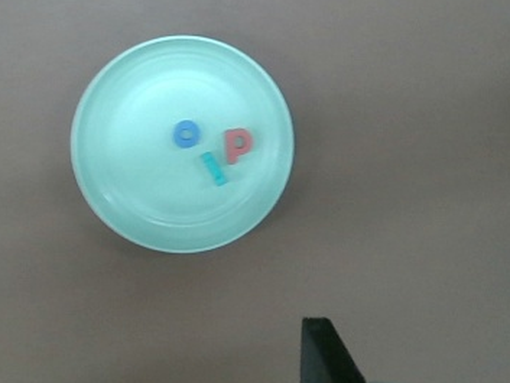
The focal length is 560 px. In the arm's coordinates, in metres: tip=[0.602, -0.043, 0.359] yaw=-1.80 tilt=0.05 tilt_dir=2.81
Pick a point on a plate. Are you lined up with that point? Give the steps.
Plate: pixel (184, 133)
Where the gripper would land: (164, 130)
Error right in the image ≈ 0.018 m
Error up in the image ≈ -0.004 m
Image right, in the arm's axes = (cos(yaw), sin(yaw)) = (cos(-1.80), sin(-1.80)) = (-0.227, -0.974)
Image up, in the arm's axes = (-sin(yaw), cos(yaw)) = (0.974, -0.227)
Move = error right · image right + error up · image up = 0.018 · (-0.227, -0.974) + (-0.004) · (0.974, -0.227) = (-0.008, -0.017) m
New position = tip + move = (0.602, -0.043) + (-0.008, -0.017) = (0.594, -0.060) m
Length of the move = √((-0.008)² + (-0.017)²) = 0.019 m
Lined up (within 0.02 m)? 0.019 < 0.02, so yes
